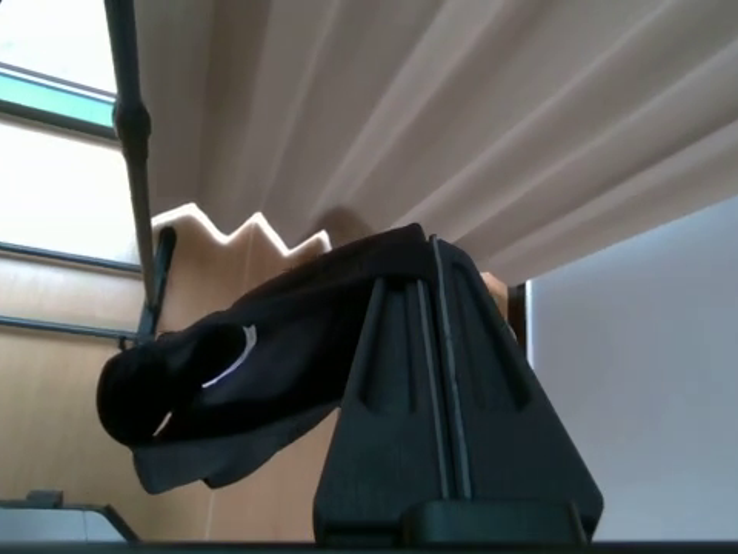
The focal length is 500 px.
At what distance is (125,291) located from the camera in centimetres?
117.4

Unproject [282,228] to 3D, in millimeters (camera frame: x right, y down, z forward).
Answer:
(-229, -128, 1313)

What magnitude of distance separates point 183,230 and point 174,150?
29.0cm

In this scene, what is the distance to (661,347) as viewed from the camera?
108.2cm

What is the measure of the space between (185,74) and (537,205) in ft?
2.398

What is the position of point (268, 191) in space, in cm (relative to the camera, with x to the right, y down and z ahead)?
(-24.5, -20.8, 121.4)

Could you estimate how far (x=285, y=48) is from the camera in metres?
0.714

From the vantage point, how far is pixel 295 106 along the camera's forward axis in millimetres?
866

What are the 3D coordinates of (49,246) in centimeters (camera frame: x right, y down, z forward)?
(-72.2, -6.8, 113.6)

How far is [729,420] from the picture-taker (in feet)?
3.062

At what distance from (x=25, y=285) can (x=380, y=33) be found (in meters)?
0.941

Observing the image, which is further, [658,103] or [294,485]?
[294,485]

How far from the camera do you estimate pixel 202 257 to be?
49.88 inches

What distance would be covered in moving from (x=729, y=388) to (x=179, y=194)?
1.271 metres

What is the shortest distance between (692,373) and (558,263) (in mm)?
433

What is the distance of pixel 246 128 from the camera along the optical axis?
89.2 centimetres

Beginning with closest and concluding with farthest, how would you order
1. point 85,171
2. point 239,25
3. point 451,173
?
point 239,25
point 451,173
point 85,171

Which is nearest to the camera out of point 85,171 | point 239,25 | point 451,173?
point 239,25

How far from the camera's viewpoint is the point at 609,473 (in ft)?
3.812

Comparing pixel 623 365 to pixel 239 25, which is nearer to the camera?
pixel 239 25

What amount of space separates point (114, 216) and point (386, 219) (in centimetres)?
65.9

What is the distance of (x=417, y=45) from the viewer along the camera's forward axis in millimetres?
657

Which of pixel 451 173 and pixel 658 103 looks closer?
pixel 658 103
